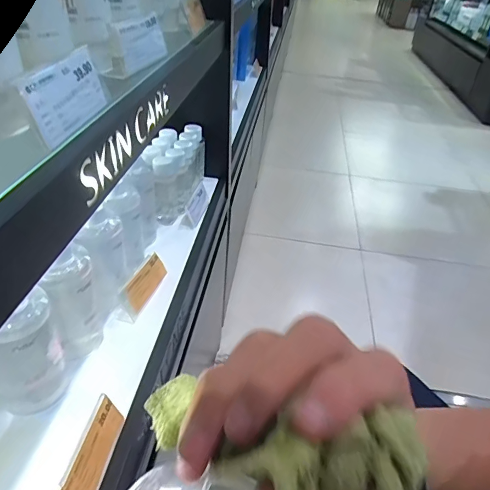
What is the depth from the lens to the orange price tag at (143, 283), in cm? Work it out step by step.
Edges: (161, 259), (124, 310)
Real size across the view ≈ 7.8 cm
Size in pixels = √((161 − 124)² + (310 − 259)²) = 63 px
Focal length ≈ 430 px
Depth = focal length × real size / size in pixels = 430 × 7.8 / 63 = 53.2 cm
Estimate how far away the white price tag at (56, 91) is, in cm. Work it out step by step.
Edges: (31, 115), (99, 78)
Real size across the view ≈ 4.9 cm
Size in pixels = √((99 − 31)² + (115 − 78)²) = 77 px
Depth = focal length × real size / size in pixels = 430 × 4.9 / 77 = 27.4 cm
